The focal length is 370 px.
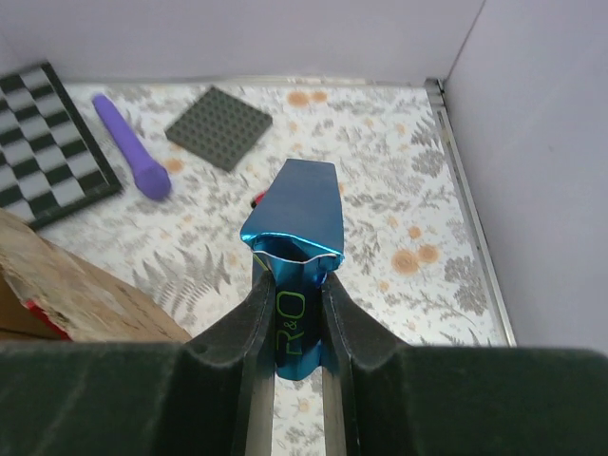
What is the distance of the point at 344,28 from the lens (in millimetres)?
639

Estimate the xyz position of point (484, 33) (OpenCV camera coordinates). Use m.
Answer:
(0.300, -0.331, 0.615)

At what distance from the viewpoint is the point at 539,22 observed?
49.5 cm

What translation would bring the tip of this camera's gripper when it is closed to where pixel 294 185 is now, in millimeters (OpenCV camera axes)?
(-3, -42, 37)

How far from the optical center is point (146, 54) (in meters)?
0.651

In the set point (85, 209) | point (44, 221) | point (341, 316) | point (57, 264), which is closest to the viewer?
point (341, 316)

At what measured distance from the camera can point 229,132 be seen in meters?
0.609

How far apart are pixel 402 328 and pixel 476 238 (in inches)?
7.83

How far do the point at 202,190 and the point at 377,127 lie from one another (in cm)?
32.6

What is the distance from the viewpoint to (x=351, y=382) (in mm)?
61

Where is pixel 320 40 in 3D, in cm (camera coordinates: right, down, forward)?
(2.9, -33.9, 65.6)

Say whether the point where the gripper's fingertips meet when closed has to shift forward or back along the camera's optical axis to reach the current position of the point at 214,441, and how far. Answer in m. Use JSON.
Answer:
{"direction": "back", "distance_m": 0.093}

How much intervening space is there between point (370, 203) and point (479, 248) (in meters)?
0.184

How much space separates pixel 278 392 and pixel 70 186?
1.368ft

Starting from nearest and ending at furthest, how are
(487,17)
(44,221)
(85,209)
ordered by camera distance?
(44,221) < (85,209) < (487,17)

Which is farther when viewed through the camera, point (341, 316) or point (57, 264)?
point (57, 264)

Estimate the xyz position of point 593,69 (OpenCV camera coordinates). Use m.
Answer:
(0.326, -0.183, 0.417)

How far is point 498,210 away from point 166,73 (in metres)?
0.627

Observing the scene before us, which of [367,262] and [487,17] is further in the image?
[487,17]

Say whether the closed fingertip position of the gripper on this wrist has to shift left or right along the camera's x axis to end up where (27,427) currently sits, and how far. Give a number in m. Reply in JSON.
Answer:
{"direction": "left", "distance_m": 0.021}

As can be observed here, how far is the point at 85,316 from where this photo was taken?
22.5 cm

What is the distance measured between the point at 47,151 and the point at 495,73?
711 mm

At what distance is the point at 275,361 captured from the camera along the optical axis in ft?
0.409

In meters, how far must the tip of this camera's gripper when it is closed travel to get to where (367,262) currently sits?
0.412

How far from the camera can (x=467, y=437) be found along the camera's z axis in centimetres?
2.9

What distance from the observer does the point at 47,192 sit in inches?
21.06

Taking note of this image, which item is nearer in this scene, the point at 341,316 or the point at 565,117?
the point at 341,316
